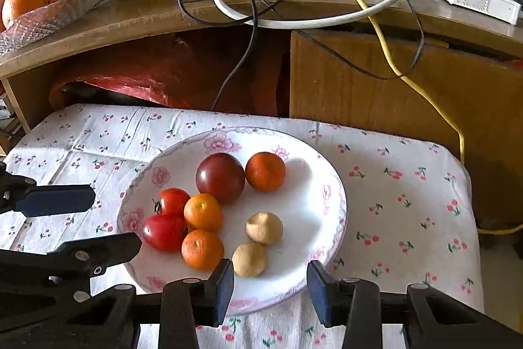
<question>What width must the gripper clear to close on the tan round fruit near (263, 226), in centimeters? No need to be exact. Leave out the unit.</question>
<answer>3</answer>
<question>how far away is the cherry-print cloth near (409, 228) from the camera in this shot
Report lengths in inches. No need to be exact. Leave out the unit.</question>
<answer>10</answer>
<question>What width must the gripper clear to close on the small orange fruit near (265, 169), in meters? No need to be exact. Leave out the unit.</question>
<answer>0.03</answer>
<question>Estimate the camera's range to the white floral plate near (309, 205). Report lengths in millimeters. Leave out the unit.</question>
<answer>253</answer>
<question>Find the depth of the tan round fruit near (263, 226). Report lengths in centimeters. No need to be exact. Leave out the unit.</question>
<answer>22</answer>
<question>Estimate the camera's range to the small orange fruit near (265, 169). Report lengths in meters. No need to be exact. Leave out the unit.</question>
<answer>0.25</answer>
